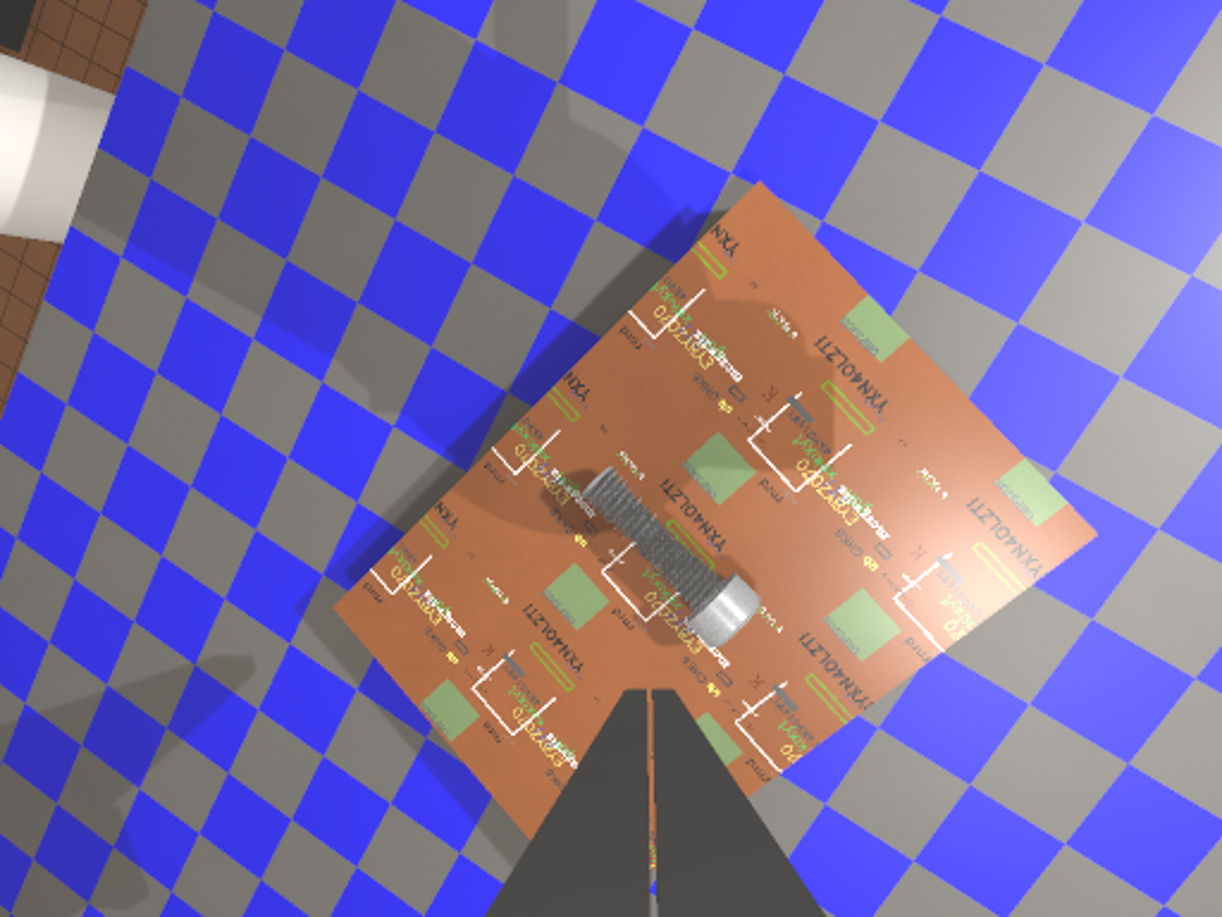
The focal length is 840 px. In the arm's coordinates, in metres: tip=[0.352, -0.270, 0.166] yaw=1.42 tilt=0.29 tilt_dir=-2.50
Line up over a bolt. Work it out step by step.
Bolt: pixel (690, 574)
Going straight down, the gripper lands at: (722, 557)
Error right in the picture ≈ -0.007 m
Error up in the picture ≈ -0.002 m
Picture right, in the arm's axes = (cos(yaw), sin(yaw)) = (cos(1.42), sin(1.42)) = (0.150, 0.989)
Picture up, in the arm's axes = (-sin(yaw), cos(yaw)) = (-0.989, 0.150)
Move = error right * picture right + error up * picture up = -0.007 * (0.150, 0.989) + (-0.002) * (-0.989, 0.150) = (0.001, -0.007) m
New position = tip + move = (0.352, -0.270) + (0.001, -0.007) = (0.353, -0.277) m
Length of the move = sqrt(0.001^2 + (-0.007)^2) = 0.007 m
Lined up to begin with (within 0.02 m)? 0.007 < 0.02, so yes
